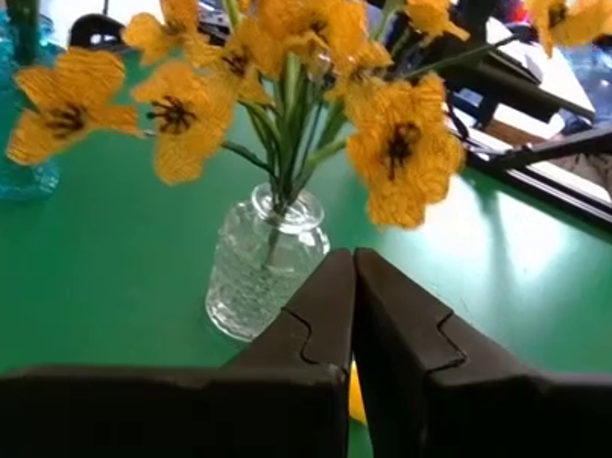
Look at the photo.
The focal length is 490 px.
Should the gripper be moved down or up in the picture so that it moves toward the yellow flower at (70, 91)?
Up.
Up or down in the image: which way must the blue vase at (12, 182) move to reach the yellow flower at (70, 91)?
Up.
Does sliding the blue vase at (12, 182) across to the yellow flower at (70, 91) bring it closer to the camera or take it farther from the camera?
Closer.
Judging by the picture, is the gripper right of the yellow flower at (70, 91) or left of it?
Right.
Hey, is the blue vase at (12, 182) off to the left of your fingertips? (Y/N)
Y.
